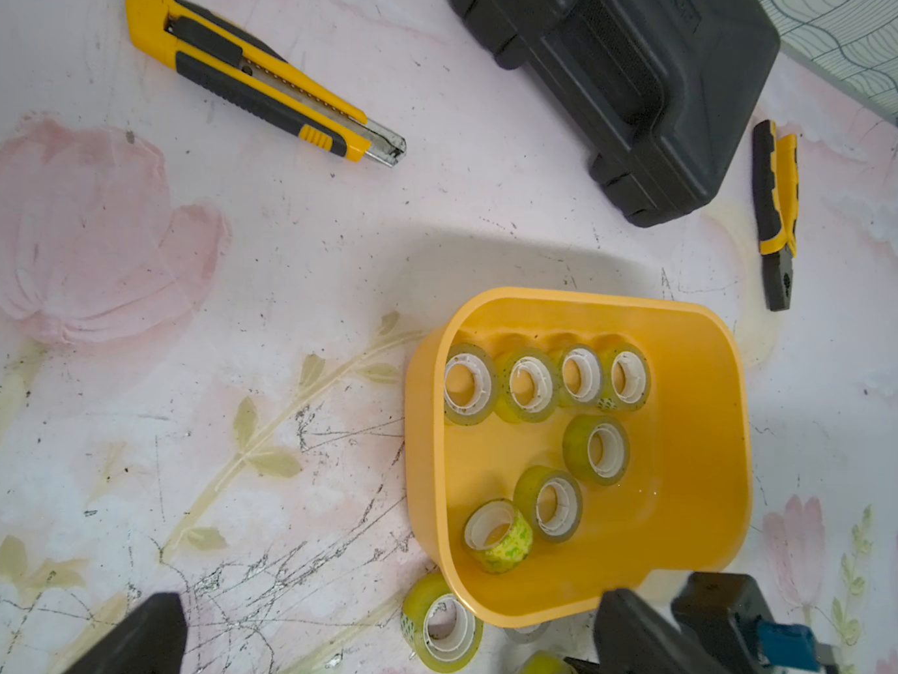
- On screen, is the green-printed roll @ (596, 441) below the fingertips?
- No.
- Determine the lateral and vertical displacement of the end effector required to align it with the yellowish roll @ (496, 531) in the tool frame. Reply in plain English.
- In the end effector's frame, pointing the fingers straight at the yellowish roll @ (496, 531) calls for a shift of 0.067 metres to the right and 0.123 metres down.
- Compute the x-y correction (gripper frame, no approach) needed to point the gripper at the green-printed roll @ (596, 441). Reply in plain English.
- Go 0.151 metres to the right and 0.102 metres down.
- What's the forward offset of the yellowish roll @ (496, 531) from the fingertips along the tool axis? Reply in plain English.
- About 0.142 metres, forward only.
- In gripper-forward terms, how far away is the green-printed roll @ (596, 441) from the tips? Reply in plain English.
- 0.203 metres from the fingertips.
